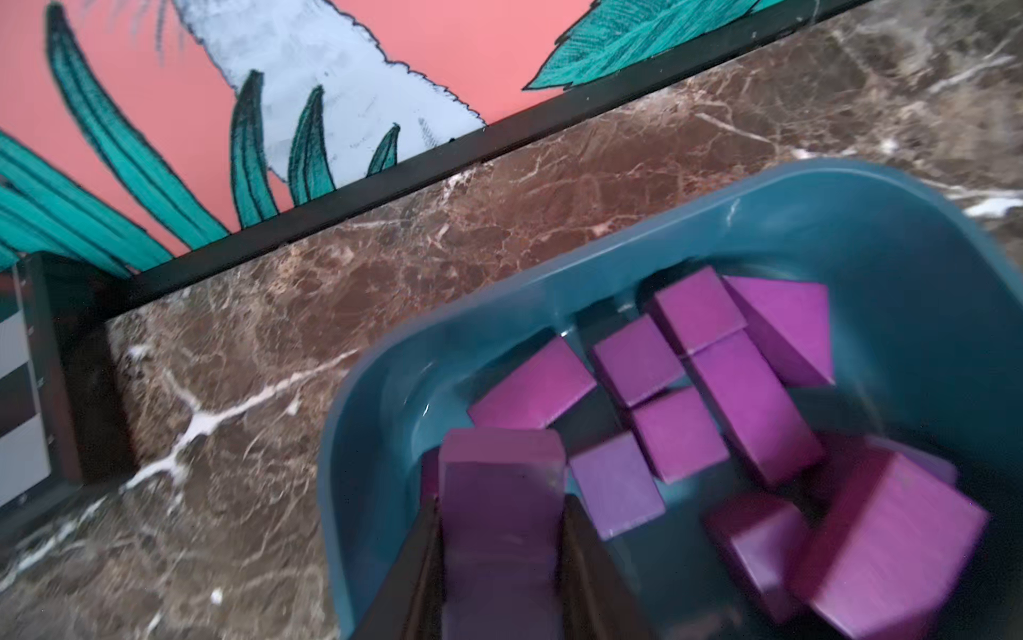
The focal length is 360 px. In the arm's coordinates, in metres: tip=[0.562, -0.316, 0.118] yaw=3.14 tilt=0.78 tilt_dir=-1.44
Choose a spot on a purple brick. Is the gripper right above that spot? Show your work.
Purple brick: pixel (549, 383)
Going straight down, the gripper lands at: (503, 513)
Error right in the picture ≈ 0.014 m
Error up in the picture ≈ 0.040 m
Picture right, in the arm's axes = (cos(yaw), sin(yaw)) = (cos(3.14), sin(3.14)) = (-1.000, 0.002)
Picture up, in the arm's axes = (-sin(yaw), cos(yaw)) = (-0.002, -1.000)
Move = error right × picture right + error up × picture up = 0.014 × (-1.000, 0.002) + 0.040 × (-0.002, -1.000) = (-0.014, -0.040) m
Goal = tip + move = (0.562, -0.316) + (-0.014, -0.040) = (0.548, -0.356) m
Length of the move = √((-0.014)² + (-0.040)²) = 0.042 m
Lined up (within 0.02 m)? 0.042 ≥ 0.02, so no
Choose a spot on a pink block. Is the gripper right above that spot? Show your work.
Pink block: pixel (758, 529)
Going straight down, the gripper lands at: (503, 513)
Error right in the picture ≈ 0.092 m
Error up in the picture ≈ -0.015 m
Picture right, in the arm's axes = (cos(yaw), sin(yaw)) = (cos(3.14), sin(3.14)) = (-1.000, 0.002)
Picture up, in the arm's axes = (-sin(yaw), cos(yaw)) = (-0.002, -1.000)
Move = error right × picture right + error up × picture up = 0.092 × (-1.000, 0.002) + (-0.015) × (-0.002, -1.000) = (-0.092, 0.015) m
Goal = tip + move = (0.562, -0.316) + (-0.092, 0.015) = (0.470, -0.301) m
Length of the move = √((-0.092)² + 0.015²) = 0.093 m
Lined up (within 0.02 m)? 0.093 ≥ 0.02, so no
